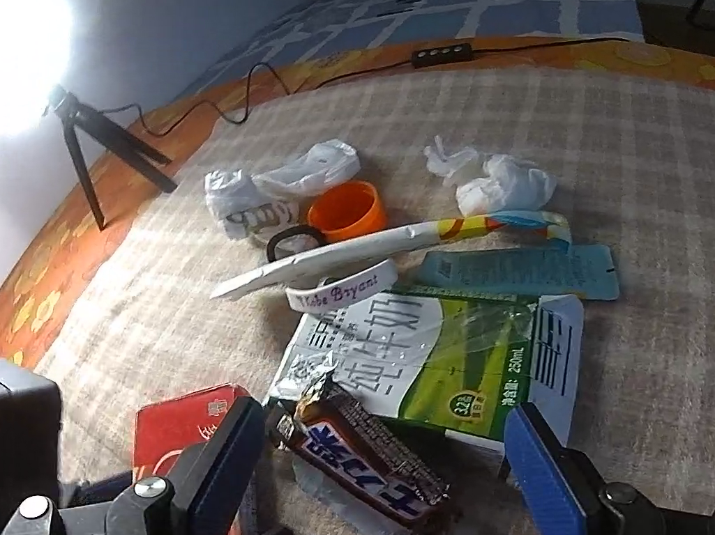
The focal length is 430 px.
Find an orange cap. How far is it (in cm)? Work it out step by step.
Pixel: (346, 212)
Endpoints: (307, 221), (380, 201)
Size in pixels = √((380 - 307)² + (221 - 201)²) = 76 px
True size ≈ 4.8 cm
Depth = focal length × true size / size in pixels = 430 × 4.8 / 76 = 27.2 cm
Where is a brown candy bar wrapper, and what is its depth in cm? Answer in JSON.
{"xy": [330, 430], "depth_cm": 14.5}
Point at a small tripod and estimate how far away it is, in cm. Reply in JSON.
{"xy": [74, 115], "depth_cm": 36.9}
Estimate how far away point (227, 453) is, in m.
0.09
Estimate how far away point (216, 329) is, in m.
0.27
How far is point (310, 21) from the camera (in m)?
0.85
